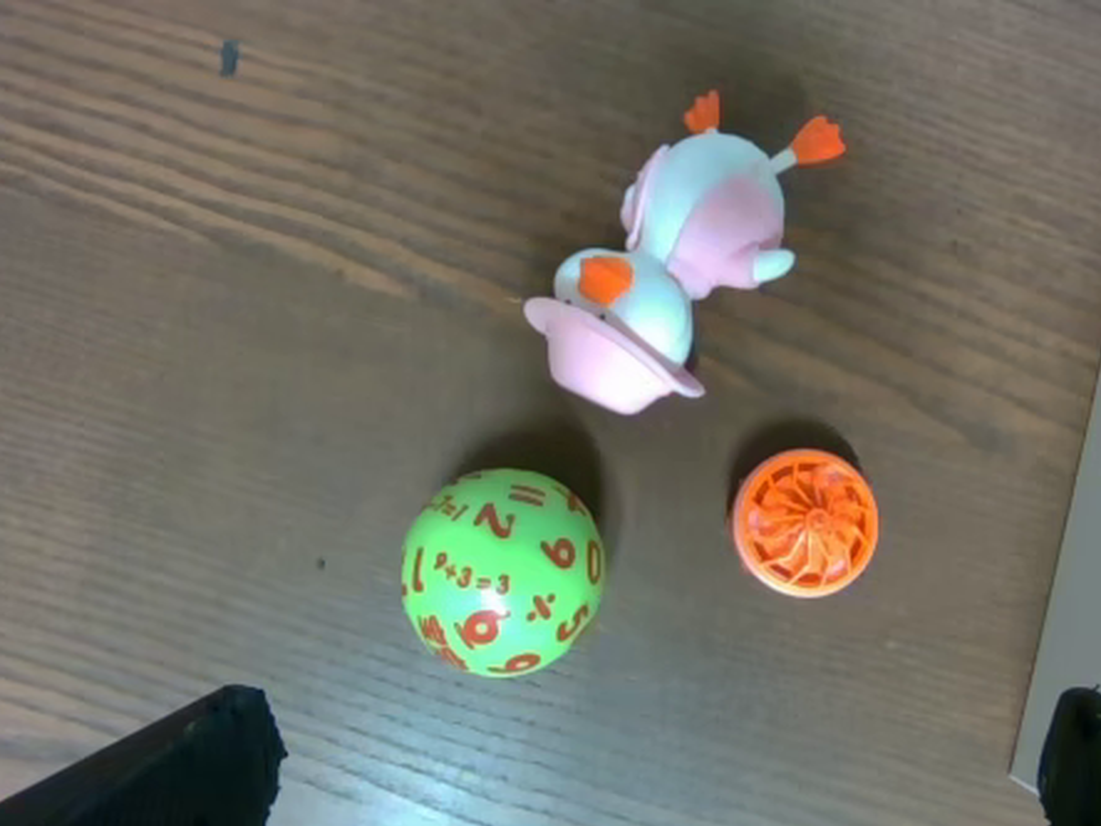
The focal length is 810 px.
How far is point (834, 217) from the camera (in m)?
0.321
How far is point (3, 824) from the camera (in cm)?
6.5
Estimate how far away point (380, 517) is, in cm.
29.3
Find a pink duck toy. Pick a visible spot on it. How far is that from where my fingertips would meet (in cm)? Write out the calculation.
Where the fingertips would meet: at (637, 732), depth ≈ 9.5 cm
Pink duck toy: at (703, 199), depth ≈ 26.7 cm
Forward = object depth − fingertip depth = 26.7 − 9.5 = 17.2 cm
Right of the fingertips ≈ 2.0 cm
Down from the fingertips ≈ -11.6 cm
Distance = √(forward² + right² + down²) = √(17.2² + 2.0² + (-11.6)²) = 20.8 cm
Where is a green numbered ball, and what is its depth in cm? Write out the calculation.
Position in the image: (504, 556)
Opposite edges: (503, 470), (503, 675)
Size in the image = 675 − 470 = 205 px
True size ≈ 6.2 cm
Distance from the camera = focal length × true size ÷ size in the image = 810 × 6.2 ÷ 205 = 24.5 cm
